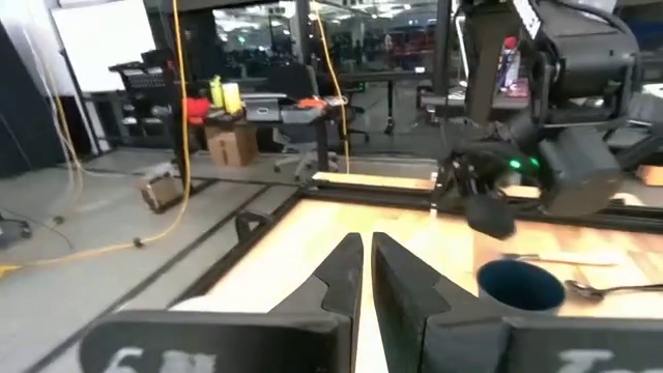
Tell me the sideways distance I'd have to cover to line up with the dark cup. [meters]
0.201 meters right
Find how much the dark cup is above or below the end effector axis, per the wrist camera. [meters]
0.178 meters down
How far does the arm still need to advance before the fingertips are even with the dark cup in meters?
0.224 meters
